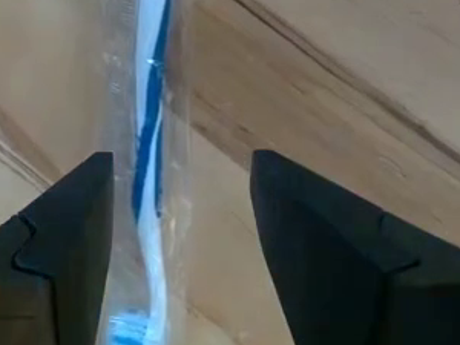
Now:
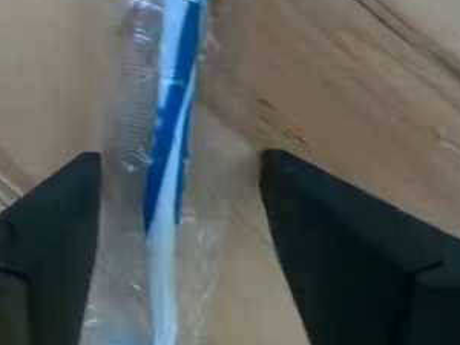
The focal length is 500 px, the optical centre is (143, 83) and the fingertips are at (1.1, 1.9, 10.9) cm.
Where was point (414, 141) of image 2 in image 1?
[359, 157]
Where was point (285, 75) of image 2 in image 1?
[259, 109]
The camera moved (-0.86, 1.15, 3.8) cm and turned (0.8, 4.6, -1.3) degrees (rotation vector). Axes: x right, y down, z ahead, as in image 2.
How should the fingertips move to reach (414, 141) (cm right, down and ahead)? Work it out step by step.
Match in image 1: (359, 157)
Lens distortion: small
Without the rotation = (359, 157) rotated by (-0.8, -4.6, 1.3) degrees = (312, 166)
Shift in x = 312 − 414 = -102 px
Pixels from centre = 312 − 143 = 169 px
Depth = (focal length × move right − pixels from centre × move ahead) ÷ shift = (500 × (-0.86) − 169 × 3.8) ÷ (-102) = (-430 − 642.2) ÷ (-102) = -1072.2 ÷ (-102) = 10.5 cm
Right of the camera = (x − centre x) × depth ÷ focal length = (414 − 143) × 10.5 ÷ 500 = 5.7 cm
Down from the camera = (y − centre y) × depth ÷ focal length = (141 − 83) × 10.5 ÷ 500 = 1.2 cm
From the fingertips = (right, down, depth) − fingertips = (5.7, 1.2, 10.5) − (1.1, 1.9, 10.9) = (4.6, -0.7, -0.4) cm
Between the fingers? maybe
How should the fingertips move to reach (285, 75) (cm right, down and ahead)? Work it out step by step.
Match in image 1: (259, 109)
Lens distortion: small
Without the rotation = (259, 109) rotated by (-0.8, -4.6, 1.3) degrees = (217, 118)
Shift in x = 217 − 285 = -68 px
Pixels from centre = 217 − 143 = 74 px
Depth = (focal length × move right − pixels from centre × move ahead) ÷ shift = (500 × (-0.86) − 74 × 3.8) ÷ (-68) = (-430 − 281.2) ÷ (-68) = -711.2 ÷ (-68) = 10.5 cm
Right of the camera = (x − centre x) × depth ÷ focal length = (285 − 143) × 10.5 ÷ 500 = 3.0 cm
Down from the camera = (y − centre y) × depth ÷ focal length = (75 − 83) × 10.5 ÷ 500 = -0.2 cm
From the fingertips = (right, down, depth) − fingertips = (3.0, -0.2, 10.5) − (1.1, 1.9, 10.9) = (1.9, -2.1, -0.4) cm
Between the fingers? no
